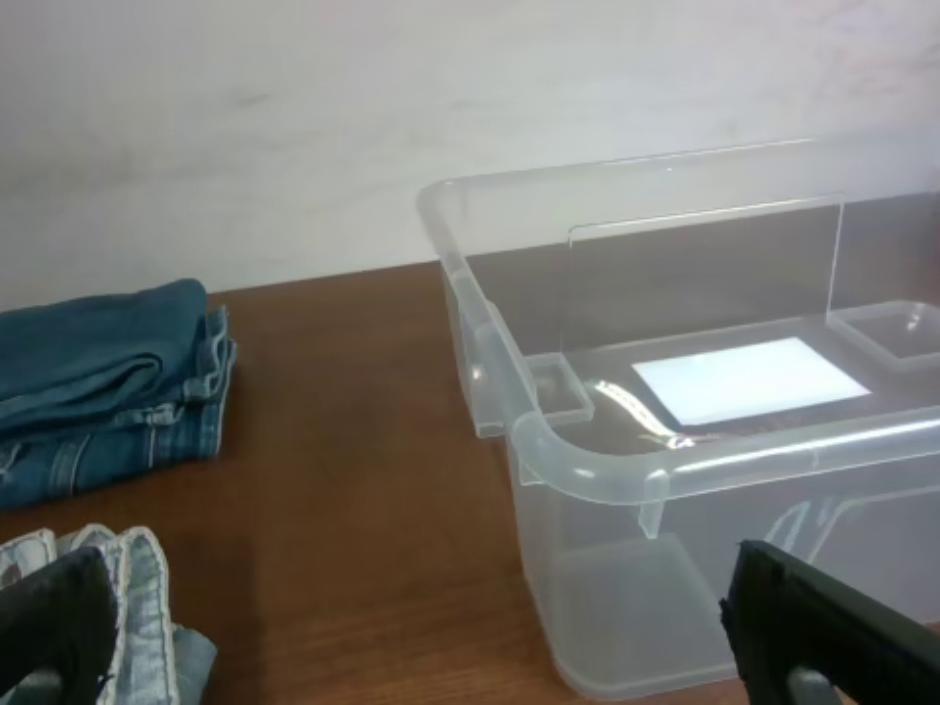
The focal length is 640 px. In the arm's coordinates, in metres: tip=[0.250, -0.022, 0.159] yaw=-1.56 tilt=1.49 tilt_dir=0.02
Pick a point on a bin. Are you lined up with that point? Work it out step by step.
Bin: at (778, 441)
Spot straight below the gripper: below the image
Error right in the image ≈ 0.091 m
Error up in the image ≈ 0.069 m
Image right, in the arm's axes = (cos(yaw), sin(yaw)) = (cos(-1.56), sin(-1.56)) = (0.011, -1.000)
Image up, in the arm's axes = (-sin(yaw), cos(yaw)) = (1.000, 0.011)
Move = error right · image right + error up · image up = 0.091 · (0.011, -1.000) + 0.069 · (1.000, 0.011) = (0.070, -0.090) m
Target = tip + move = (0.250, -0.022) + (0.070, -0.090) = (0.320, -0.112) m
Distance to move = √(0.070² + (-0.090)²) = 0.114 m
Lined up (within 0.02 m)? 0.114 ≥ 0.02, so no
